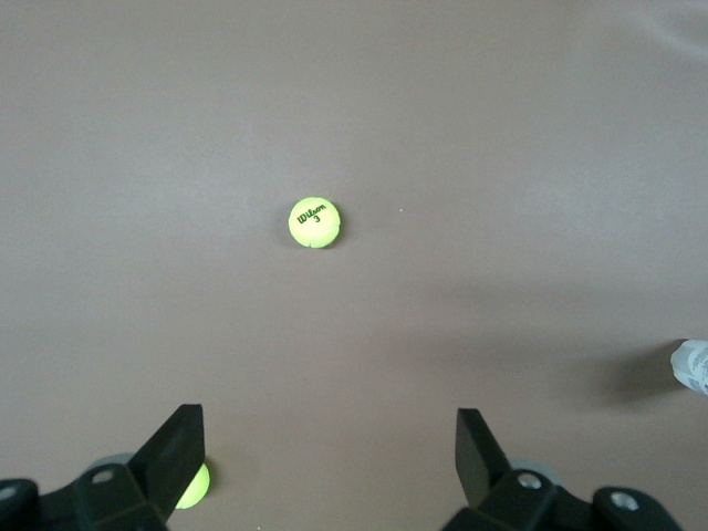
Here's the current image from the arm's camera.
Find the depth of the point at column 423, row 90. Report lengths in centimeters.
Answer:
About 60.2 centimeters from the camera.
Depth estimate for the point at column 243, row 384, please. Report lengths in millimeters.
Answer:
It's roughly 639 millimeters from the lens.
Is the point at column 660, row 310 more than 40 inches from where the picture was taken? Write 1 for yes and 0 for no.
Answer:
0
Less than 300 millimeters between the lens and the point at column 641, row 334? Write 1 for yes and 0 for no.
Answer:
0
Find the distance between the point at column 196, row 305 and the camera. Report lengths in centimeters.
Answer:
Its depth is about 62.9 centimeters.
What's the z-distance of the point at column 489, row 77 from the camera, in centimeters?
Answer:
It's about 60.0 centimeters away.
